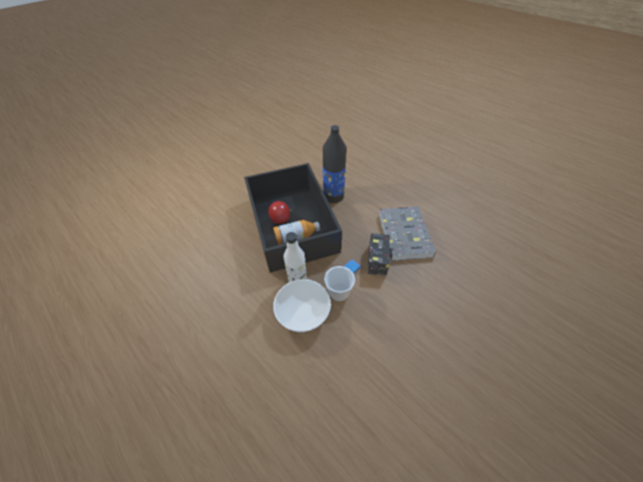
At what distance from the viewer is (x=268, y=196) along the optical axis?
1275 mm

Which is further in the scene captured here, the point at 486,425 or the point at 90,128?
the point at 90,128

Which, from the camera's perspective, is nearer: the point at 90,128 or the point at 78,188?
the point at 78,188

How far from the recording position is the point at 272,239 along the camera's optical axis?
1.131 m

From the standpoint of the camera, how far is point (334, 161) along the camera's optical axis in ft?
3.565

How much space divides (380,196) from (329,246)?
37.3cm

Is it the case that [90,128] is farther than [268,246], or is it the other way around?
[90,128]

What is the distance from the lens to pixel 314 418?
0.769m

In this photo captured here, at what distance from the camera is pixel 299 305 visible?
0.960 meters

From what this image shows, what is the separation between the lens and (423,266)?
1.046 metres

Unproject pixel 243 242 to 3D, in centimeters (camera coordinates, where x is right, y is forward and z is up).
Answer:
(-28.6, 112.8, -0.5)

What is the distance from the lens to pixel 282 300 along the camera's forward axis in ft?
3.101

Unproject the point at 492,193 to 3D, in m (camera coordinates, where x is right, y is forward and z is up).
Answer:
(0.706, 1.266, 0.195)

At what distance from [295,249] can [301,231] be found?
21.6 centimetres

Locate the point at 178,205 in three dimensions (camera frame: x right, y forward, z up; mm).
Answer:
(-584, 1256, 144)

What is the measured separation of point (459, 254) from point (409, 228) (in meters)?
0.192

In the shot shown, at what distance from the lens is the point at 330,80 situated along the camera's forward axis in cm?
194.1

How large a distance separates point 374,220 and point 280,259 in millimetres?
411

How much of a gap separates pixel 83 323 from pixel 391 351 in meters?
0.927

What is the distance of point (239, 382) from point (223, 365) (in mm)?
70

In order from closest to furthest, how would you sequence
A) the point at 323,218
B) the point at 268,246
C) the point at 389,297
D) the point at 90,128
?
the point at 389,297
the point at 268,246
the point at 323,218
the point at 90,128

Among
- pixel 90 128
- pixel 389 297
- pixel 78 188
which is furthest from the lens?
pixel 90 128

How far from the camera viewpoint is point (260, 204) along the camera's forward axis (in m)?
1.246
